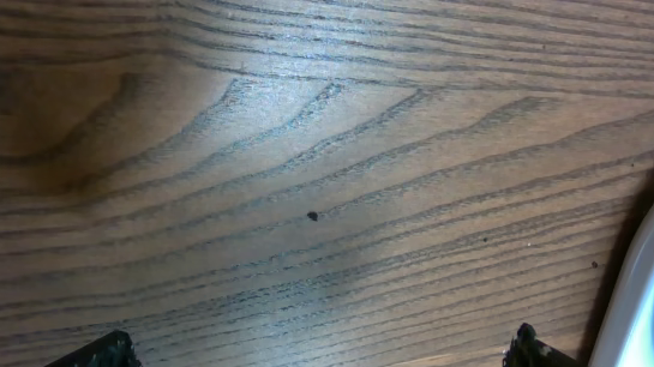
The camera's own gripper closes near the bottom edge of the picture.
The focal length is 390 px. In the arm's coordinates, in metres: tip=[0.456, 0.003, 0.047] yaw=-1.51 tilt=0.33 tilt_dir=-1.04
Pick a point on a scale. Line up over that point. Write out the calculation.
Scale: at (653, 342)
Spot straight below the gripper: (282, 265)
Gap right in the picture ≈ 0.183 m
Gap up in the picture ≈ -0.056 m
Picture right, in the arm's axes = (cos(yaw), sin(yaw)) = (cos(-1.51), sin(-1.51)) = (0.061, -0.998)
Picture up, in the arm's axes = (-sin(yaw), cos(yaw)) = (0.998, 0.061)
Move = gap right × picture right + gap up × picture up = 0.183 × (0.061, -0.998) + (-0.056) × (0.998, 0.061) = (-0.045, -0.186) m
New position = tip + move = (0.456, 0.003) + (-0.045, -0.186) = (0.411, -0.183) m
Length of the move = √((-0.045)² + (-0.186)²) = 0.191 m
Already lined up (within 0.02 m)? 0.191 ≥ 0.02, so no
